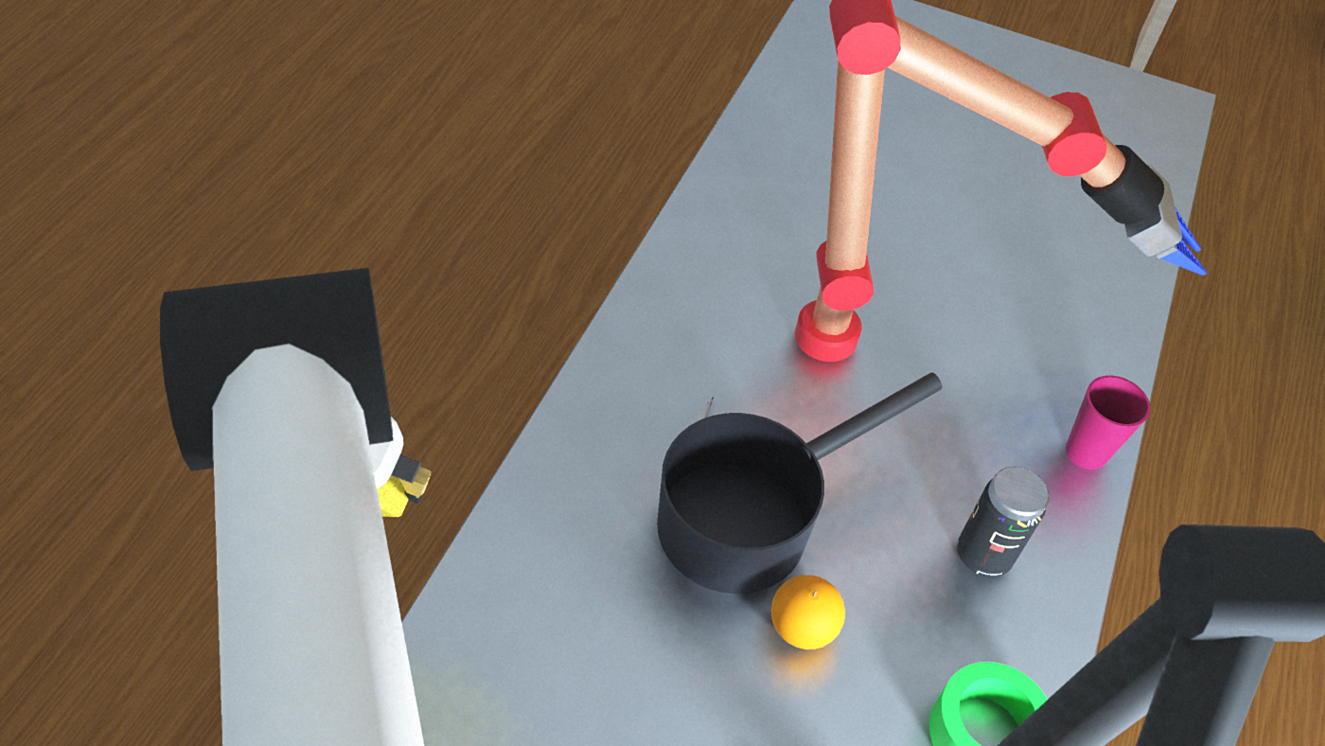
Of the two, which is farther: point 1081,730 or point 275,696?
point 1081,730

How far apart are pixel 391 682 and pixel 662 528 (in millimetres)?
789

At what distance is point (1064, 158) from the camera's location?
49.90 inches

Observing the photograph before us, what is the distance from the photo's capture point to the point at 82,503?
7.447 feet

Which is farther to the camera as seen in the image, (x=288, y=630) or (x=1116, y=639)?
(x=1116, y=639)

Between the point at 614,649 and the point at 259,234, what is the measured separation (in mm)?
1809

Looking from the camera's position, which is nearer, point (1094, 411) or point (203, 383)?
point (203, 383)

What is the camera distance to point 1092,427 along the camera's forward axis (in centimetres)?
136.9

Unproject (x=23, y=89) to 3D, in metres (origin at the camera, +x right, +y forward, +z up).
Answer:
(-1.545, 2.954, 0.685)

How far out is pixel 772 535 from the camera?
1.333 meters

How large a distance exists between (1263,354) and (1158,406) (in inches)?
12.85

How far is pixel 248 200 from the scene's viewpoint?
278.6cm

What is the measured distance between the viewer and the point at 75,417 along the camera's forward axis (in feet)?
7.828

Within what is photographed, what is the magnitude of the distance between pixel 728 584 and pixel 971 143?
838 millimetres

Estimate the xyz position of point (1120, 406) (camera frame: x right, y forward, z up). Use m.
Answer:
(0.526, 1.406, -0.039)

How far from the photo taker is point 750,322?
5.010 ft

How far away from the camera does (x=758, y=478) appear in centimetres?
137.8
